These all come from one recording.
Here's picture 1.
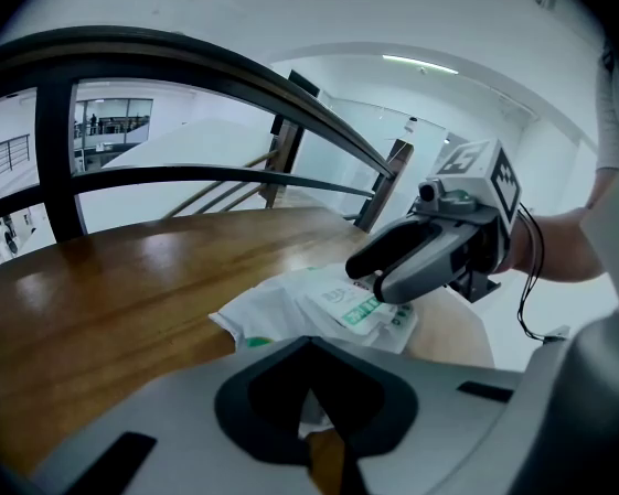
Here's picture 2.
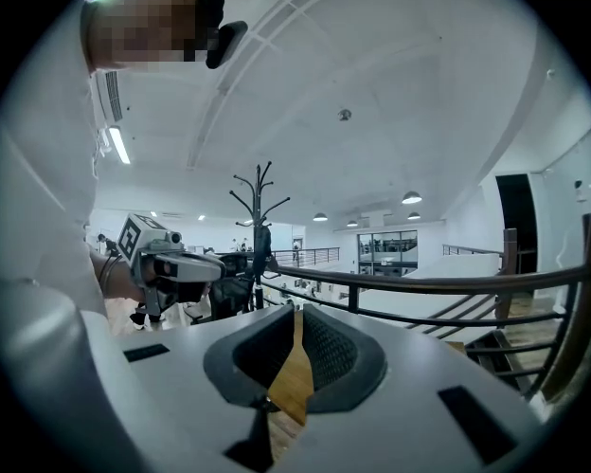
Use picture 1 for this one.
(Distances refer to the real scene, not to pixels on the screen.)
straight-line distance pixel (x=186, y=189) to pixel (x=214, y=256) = 175.9 cm
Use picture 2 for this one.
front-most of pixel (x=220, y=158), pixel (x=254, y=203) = Pixel (x=254, y=203)
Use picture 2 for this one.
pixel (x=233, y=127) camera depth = 235.6 cm
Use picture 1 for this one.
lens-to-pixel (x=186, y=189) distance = 139.8 cm
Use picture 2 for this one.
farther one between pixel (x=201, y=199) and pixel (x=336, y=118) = Pixel (x=201, y=199)
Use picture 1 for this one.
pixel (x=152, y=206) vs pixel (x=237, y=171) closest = Pixel (x=237, y=171)
